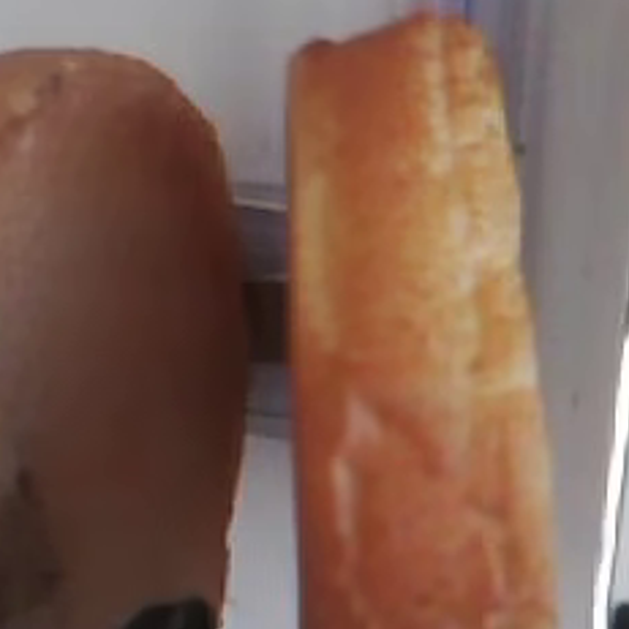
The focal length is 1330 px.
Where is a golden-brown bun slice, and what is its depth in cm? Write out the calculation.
Pixel: (415, 390)
Endpoints: (300, 516), (547, 507)
Size in pixels = sqrt((547 - 300)**2 + (516 - 507)**2) = 247 px
Actual size ~ 1.8 cm
Depth = focal length * actual size / size in pixels = 1330 * 1.8 / 247 = 9.7 cm
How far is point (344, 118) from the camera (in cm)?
11.0
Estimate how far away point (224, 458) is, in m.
0.181
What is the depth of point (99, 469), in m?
0.140
